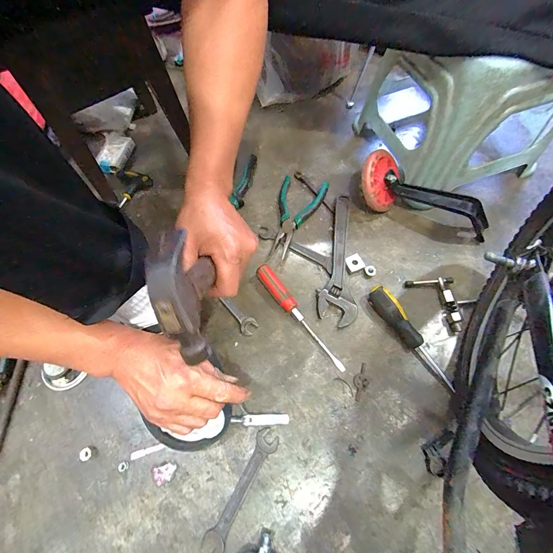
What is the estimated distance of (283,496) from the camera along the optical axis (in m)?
0.36

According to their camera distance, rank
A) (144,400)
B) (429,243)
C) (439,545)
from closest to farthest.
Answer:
1. (144,400)
2. (439,545)
3. (429,243)

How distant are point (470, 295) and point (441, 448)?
232mm

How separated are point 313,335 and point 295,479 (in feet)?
0.61

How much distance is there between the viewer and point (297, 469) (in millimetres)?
375

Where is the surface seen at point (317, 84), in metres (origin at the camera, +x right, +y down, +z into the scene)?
(0.090, -0.429, 0.647)

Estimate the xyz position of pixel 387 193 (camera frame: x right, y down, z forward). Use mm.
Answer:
(194, -146, 508)

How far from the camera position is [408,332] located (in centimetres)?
42.3

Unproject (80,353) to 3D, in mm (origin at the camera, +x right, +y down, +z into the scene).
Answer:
(-196, 77, 291)

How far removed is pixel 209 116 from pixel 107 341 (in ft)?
0.85

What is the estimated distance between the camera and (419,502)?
353mm

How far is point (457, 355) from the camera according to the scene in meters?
0.43

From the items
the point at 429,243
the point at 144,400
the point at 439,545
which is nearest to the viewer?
the point at 144,400

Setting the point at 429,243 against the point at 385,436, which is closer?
the point at 385,436

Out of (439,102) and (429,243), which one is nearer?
(439,102)

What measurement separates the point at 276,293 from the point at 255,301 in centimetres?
4.2

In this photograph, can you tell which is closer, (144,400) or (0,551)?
(144,400)

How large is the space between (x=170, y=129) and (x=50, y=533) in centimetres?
73.3

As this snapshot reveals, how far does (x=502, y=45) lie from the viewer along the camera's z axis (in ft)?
1.22

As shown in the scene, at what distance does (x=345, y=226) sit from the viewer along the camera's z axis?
50.9 cm

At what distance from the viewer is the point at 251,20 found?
28.5cm

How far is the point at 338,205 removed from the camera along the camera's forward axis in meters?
0.53

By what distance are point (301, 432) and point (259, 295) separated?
0.677ft
